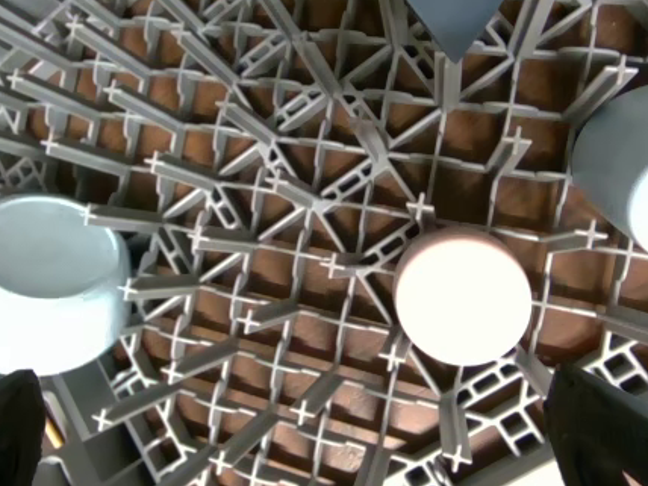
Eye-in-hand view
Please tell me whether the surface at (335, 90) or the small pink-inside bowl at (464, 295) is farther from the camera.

surface at (335, 90)

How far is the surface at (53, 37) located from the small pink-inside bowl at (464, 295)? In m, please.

0.375

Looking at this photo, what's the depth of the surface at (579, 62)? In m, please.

0.303

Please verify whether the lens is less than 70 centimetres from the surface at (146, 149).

Yes

